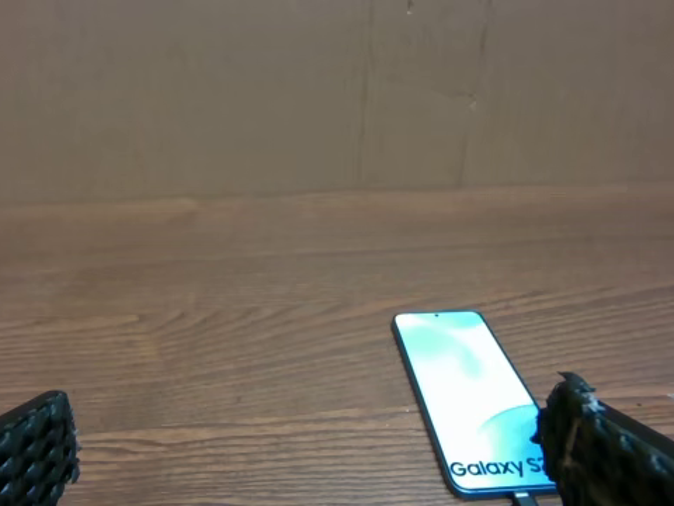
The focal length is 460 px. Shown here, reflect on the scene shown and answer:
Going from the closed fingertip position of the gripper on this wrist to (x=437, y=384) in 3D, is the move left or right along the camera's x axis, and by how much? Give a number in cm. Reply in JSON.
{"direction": "right", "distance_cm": 7.8}

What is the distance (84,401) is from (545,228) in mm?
508

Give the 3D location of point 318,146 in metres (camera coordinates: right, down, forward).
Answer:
(-0.026, -0.139, 0.600)

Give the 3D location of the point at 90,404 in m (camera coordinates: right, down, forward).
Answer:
(-0.168, 0.103, 0.295)

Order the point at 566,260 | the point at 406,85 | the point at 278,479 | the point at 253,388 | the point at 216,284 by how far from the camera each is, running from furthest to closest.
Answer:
1. the point at 406,85
2. the point at 566,260
3. the point at 216,284
4. the point at 253,388
5. the point at 278,479

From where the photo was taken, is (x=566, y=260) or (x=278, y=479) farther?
(x=566, y=260)

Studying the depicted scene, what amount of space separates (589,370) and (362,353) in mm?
168

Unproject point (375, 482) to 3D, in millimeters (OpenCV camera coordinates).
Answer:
(22, 132, 264)

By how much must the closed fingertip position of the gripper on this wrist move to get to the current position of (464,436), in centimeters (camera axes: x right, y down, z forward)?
(8.7, 7.8, 19.1)

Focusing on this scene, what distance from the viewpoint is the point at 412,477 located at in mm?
268

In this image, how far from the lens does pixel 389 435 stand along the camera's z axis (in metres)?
0.29

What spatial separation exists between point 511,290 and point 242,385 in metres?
0.27

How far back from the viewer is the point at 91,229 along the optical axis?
0.51m

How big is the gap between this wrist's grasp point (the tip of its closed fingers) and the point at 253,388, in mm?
237

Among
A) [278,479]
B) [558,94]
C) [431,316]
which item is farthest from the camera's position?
[558,94]

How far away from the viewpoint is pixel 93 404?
0.29 m

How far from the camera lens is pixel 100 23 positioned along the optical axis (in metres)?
0.49

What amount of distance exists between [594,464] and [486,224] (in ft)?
1.65

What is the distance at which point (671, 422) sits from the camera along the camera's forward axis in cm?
31.7

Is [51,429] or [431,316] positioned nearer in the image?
[51,429]

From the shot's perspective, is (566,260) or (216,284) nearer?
(216,284)

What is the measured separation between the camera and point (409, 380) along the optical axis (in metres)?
0.33

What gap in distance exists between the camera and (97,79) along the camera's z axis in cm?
51.1

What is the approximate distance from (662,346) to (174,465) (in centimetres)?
37.8

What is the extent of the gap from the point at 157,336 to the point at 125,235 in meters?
0.19

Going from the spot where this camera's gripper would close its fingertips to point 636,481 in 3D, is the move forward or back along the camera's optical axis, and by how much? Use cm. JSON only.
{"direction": "back", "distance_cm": 2.1}

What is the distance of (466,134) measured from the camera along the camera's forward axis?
631mm
